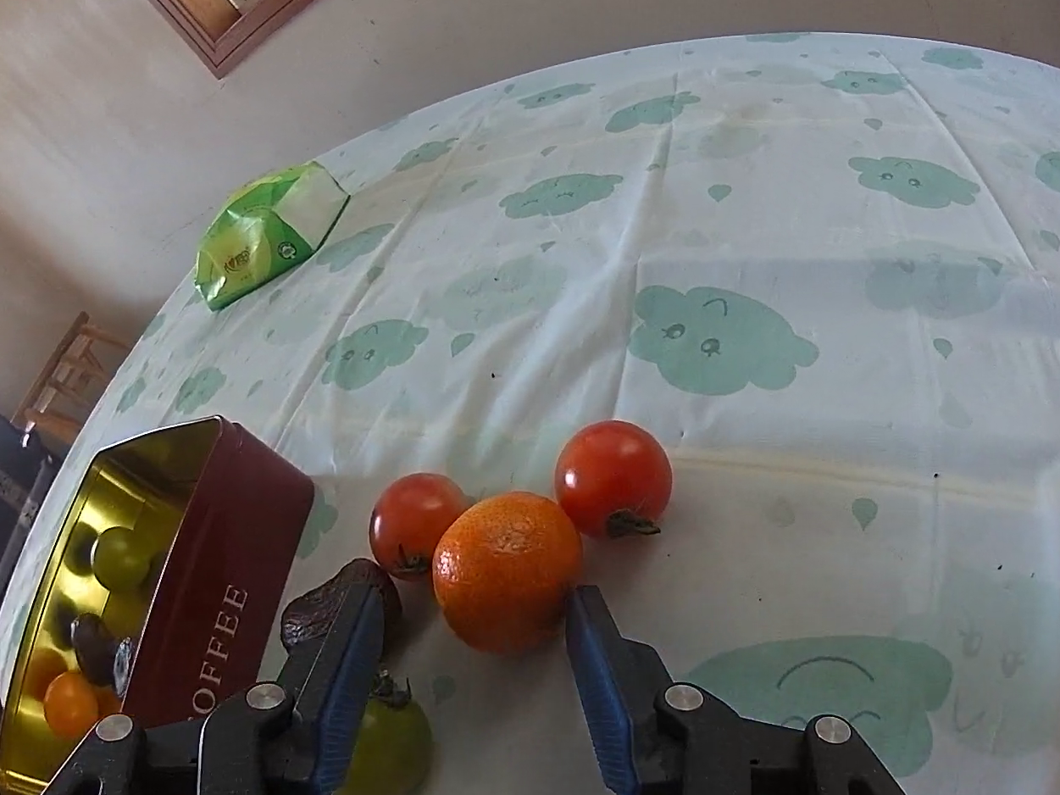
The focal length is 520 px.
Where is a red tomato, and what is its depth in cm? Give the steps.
Location: (613, 474)
Edge pixels: (554, 481), (672, 476)
Apparent size = √((672 - 554)² + (481 - 476)²) = 118 px
True size ≈ 3.0 cm
Distance from the camera = focal length · true size / apparent size = 520 · 3.0 / 118 = 13.2 cm
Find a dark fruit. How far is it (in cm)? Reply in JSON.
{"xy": [307, 615], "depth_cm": 14.3}
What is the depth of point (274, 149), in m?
0.884
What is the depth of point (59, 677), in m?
0.206
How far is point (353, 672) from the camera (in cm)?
9.2
